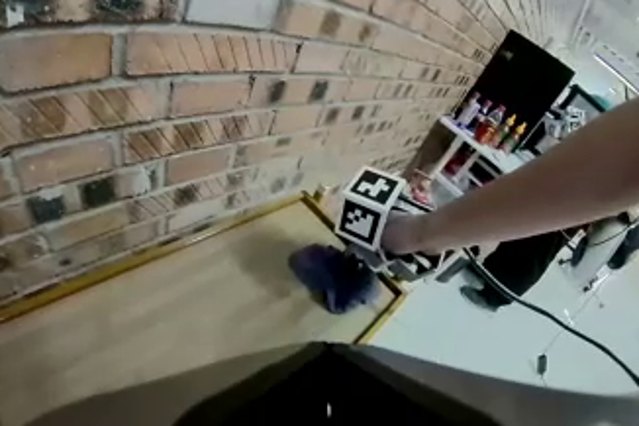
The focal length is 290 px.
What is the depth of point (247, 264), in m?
0.449
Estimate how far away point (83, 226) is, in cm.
33.7
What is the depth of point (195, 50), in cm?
29.3
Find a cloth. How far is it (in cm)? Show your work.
Position in the image: (328, 279)
Opposite edges: (305, 245), (363, 304)
Size in the image = sqrt((363 - 305)**2 + (304 - 245)**2) = 83 px
Physical size ~ 13.5 cm
Distance from the camera = focal length * physical size / size in the image = 290 * 13.5 / 83 = 47.2 cm
